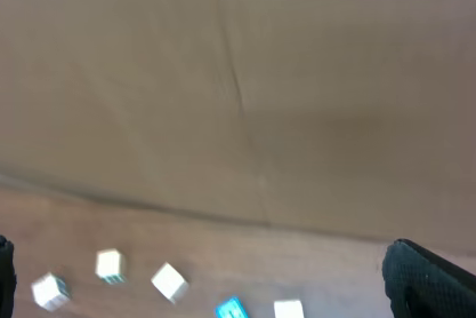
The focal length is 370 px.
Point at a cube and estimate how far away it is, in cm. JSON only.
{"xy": [47, 287], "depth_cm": 50.1}
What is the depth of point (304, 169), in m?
0.380
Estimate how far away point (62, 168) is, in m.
0.580
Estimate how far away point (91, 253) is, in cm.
55.3
